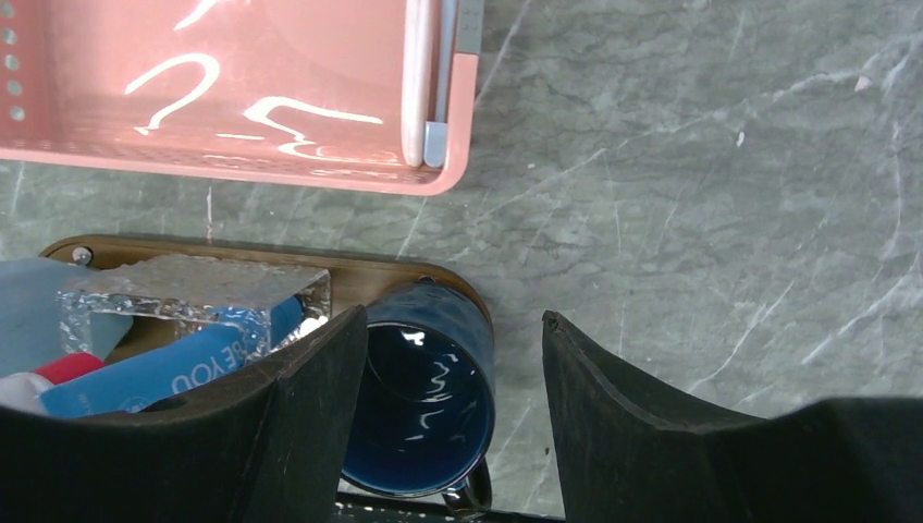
Compute the distance between the fingertips and the pale toothpaste tube at (206, 354). (Unit: centimeters) Answer in a sentence. -> The gap from the gripper tips to the pale toothpaste tube at (206, 354) is around 12.5 centimetres.
What is the depth gap between the gripper fingertips and the red cap at (78, 360), along the approach direction only in centimeters? Answer in a sentence. -> To be level with the red cap at (78, 360), the gripper must still advance 0.8 centimetres.
Ignoring left-right and up-down, how far ahead of the fingers along the gripper's axis is the tray at (277, 92) in centimeters? Answer in a sentence. -> Depth-wise, along the approach, the tray at (277, 92) lies in front of the fingers by 19.0 centimetres.
Should you shift left or right to be lined up with the red cap at (78, 360)? Answer in a sentence. -> To bring the tool in line with the red cap at (78, 360), nudge it left.
how much to nudge the hand left or right for the tray at (277, 92)
(Unit: centimeters) Answer in a sentence. -> The lateral move that lines the hand up with the tray at (277, 92) is 11.7 centimetres to the left.
